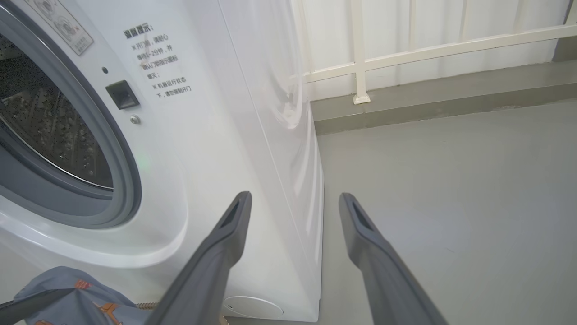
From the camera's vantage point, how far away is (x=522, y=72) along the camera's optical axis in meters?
0.878

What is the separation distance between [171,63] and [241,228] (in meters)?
0.129

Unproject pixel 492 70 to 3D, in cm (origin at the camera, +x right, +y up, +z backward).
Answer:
(91.3, 40.8, -95.1)

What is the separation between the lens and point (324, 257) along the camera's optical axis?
52.0cm

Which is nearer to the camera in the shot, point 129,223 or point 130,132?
point 130,132

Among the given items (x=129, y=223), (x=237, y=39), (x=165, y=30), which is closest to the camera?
(x=165, y=30)

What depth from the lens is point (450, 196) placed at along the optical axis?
0.578 metres

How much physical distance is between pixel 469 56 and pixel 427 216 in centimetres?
82.8

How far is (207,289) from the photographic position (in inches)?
2.39

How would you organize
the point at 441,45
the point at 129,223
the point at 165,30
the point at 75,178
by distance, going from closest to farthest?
the point at 165,30
the point at 129,223
the point at 75,178
the point at 441,45

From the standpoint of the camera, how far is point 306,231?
0.380 metres

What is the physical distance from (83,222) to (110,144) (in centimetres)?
20.0

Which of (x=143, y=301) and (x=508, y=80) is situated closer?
(x=143, y=301)

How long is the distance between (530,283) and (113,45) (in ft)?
2.188

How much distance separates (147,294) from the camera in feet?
1.262

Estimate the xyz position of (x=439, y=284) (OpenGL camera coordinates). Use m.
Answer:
(0.289, -0.235, -0.413)

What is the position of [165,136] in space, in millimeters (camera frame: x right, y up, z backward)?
(-105, 21, -188)

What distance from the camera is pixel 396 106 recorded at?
90.4 centimetres

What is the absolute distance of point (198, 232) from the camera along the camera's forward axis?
0.837 ft

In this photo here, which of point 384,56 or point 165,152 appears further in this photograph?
point 384,56

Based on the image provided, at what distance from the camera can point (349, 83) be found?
98.3cm

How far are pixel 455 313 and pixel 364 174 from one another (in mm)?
432

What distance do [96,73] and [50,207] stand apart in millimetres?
298
